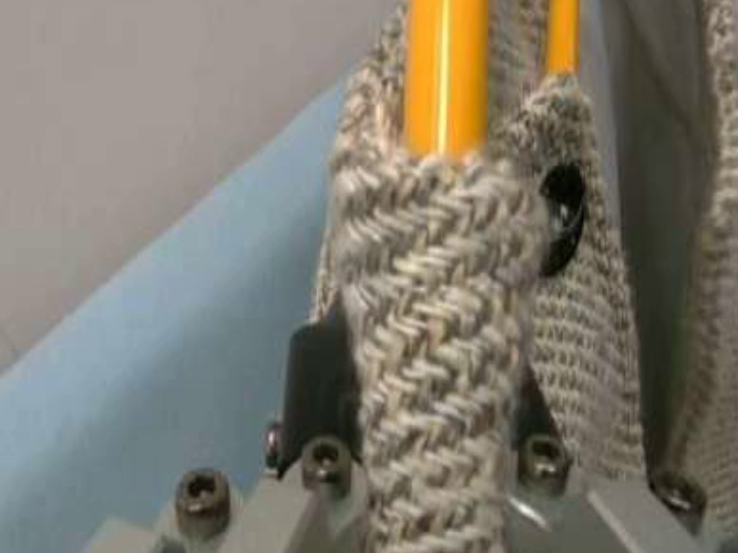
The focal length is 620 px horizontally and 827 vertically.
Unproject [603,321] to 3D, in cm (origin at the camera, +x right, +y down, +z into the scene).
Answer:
(5.7, 0.8, 15.5)

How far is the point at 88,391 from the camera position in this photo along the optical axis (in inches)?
17.66

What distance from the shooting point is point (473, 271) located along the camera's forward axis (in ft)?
0.335

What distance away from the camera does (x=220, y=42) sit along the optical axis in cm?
61.4

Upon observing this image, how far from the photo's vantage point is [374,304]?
105mm

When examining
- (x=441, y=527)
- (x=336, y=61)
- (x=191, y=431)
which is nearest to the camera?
(x=441, y=527)

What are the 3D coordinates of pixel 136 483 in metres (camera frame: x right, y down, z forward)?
(-0.182, 0.121, 0.465)

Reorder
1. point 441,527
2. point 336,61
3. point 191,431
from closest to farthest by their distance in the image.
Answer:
point 441,527
point 191,431
point 336,61

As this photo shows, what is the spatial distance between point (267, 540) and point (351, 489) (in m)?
0.024

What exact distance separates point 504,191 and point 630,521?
0.041 meters

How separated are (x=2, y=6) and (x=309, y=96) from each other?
1.066ft

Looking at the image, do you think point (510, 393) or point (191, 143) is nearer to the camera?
point (510, 393)

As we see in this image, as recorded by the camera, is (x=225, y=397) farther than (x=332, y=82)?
No

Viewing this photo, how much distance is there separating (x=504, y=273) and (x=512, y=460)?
0.023 metres

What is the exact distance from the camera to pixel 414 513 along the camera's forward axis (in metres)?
0.098

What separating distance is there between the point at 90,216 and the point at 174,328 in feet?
0.459

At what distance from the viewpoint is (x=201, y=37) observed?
0.597 metres

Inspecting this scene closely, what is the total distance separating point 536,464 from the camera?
3.97 inches

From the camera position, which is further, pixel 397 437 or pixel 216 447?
pixel 216 447

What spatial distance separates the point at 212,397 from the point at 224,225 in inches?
4.36

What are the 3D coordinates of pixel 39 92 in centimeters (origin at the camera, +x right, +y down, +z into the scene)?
(-27.3, -11.4, 49.9)

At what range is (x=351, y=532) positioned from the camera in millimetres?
96

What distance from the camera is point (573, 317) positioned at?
0.151 metres
